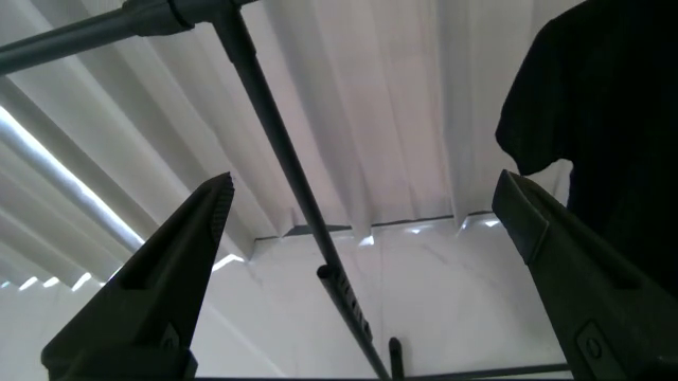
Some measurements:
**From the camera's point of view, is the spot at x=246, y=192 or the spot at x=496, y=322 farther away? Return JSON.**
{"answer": "spot at x=246, y=192"}

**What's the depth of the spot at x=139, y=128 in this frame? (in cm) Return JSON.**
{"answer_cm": 105}

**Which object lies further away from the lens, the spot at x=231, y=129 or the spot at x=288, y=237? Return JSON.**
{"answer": "spot at x=288, y=237"}

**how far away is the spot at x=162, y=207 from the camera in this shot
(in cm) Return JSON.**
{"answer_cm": 129}

